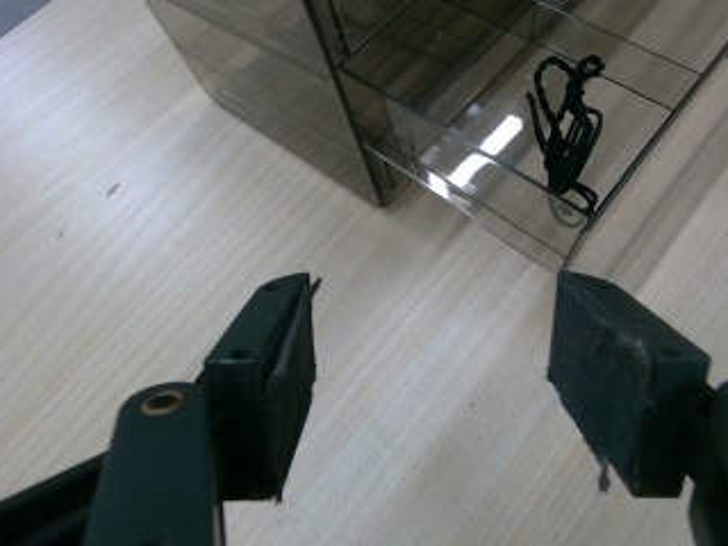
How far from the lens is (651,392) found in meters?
0.07

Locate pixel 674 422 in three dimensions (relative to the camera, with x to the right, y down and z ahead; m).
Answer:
(0.045, 0.021, 0.068)

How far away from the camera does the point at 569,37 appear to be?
0.768 ft

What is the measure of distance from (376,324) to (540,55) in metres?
0.16

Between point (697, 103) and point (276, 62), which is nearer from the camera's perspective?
point (276, 62)

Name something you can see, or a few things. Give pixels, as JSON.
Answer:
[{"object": "small coiled black cord", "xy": [565, 128]}]

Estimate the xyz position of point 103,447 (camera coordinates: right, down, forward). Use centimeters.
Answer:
(-9.7, 6.5, 19.0)

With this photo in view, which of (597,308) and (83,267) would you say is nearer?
(597,308)

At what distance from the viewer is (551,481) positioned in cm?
14.7

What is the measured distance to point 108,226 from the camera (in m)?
0.25

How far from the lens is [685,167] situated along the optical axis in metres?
0.19

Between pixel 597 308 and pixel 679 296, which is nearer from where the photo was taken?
pixel 597 308

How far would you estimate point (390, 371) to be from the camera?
17.7 centimetres

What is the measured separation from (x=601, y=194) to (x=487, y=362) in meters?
0.08

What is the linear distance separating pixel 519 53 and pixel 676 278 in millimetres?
136

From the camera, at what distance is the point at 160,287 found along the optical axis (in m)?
0.22

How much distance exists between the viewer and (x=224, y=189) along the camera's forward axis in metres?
0.24

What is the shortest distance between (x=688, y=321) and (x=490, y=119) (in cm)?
11.9
